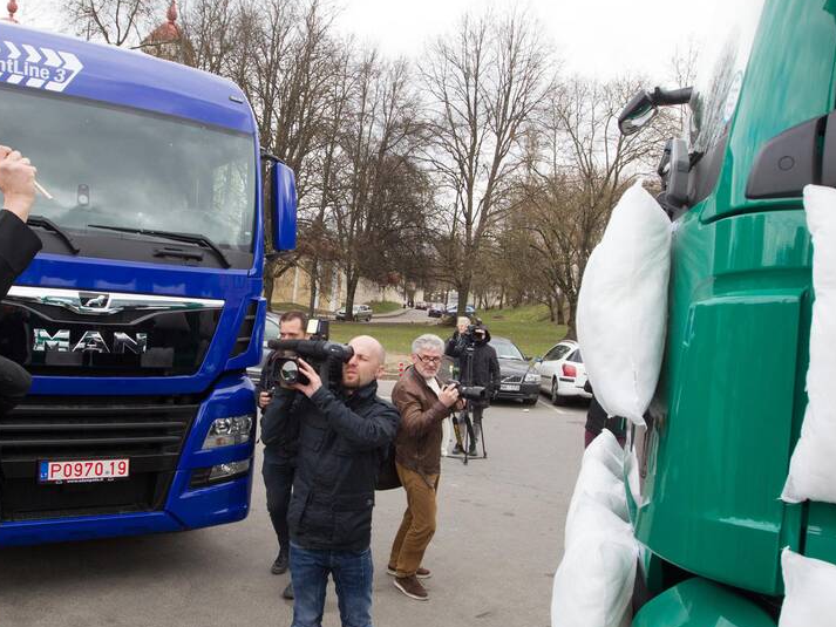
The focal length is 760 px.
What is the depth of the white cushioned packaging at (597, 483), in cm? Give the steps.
Endpoints: (605, 429), (610, 525)
Actual size ≈ 27.7 cm
Apparent size = √((610 - 605)² + (525 - 429)²) = 96 px
Depth = focal length · actual size / apparent size = 760 · 27.7 / 96 = 219.3 cm
